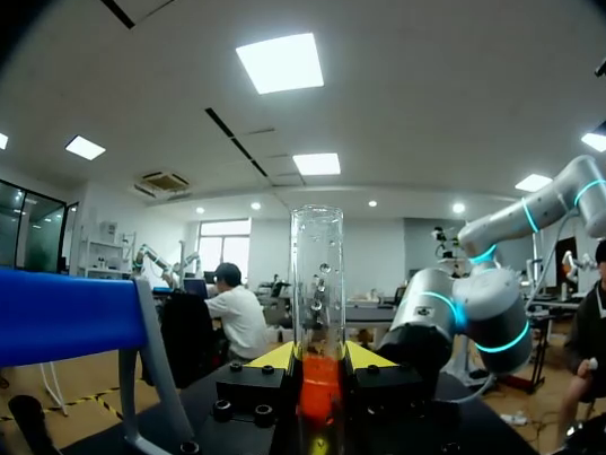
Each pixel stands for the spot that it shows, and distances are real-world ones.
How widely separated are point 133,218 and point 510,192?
7.42 metres

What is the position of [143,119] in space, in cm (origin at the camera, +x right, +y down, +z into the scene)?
(-178.0, -126.2, 204.8)

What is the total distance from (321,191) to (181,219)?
388.3cm

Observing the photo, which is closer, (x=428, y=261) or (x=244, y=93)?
(x=244, y=93)

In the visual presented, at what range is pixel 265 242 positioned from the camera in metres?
5.65

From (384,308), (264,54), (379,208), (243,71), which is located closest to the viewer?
(264,54)

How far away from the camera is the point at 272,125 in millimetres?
2464

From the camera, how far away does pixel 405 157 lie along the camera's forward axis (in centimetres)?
288.9

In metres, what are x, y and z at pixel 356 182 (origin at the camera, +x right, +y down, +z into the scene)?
(0.862, -0.755, 3.845)

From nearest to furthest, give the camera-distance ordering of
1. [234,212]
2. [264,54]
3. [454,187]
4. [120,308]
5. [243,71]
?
[120,308] < [264,54] < [243,71] < [454,187] < [234,212]

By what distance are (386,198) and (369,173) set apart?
936 millimetres

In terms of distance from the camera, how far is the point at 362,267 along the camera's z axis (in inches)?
198.95

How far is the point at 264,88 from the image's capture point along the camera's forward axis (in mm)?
1820

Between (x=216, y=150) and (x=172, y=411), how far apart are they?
3.16 meters

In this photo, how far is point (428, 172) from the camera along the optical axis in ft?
10.42

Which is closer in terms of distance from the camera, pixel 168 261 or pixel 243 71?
pixel 243 71

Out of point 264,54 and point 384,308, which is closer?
point 264,54

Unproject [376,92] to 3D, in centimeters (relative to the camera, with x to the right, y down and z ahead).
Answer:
(62.8, -124.3, 184.5)

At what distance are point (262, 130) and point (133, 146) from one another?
1.82m

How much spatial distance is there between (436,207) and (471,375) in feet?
11.54

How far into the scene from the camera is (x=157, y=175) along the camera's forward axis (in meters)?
3.41

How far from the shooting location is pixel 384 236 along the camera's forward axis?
16.894 ft

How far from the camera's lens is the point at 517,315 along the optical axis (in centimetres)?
21.3
